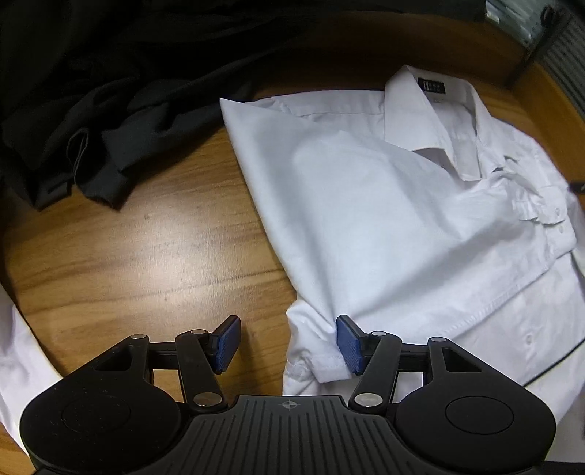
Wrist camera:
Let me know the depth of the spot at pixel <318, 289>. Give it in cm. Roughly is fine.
16 centimetres
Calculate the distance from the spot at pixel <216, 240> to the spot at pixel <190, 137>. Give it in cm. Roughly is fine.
9 centimetres
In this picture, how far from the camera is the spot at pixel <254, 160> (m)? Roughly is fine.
0.18 metres
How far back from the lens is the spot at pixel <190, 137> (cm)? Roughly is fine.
20 centimetres
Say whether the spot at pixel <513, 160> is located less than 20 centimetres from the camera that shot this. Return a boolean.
false
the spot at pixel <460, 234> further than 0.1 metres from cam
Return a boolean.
true
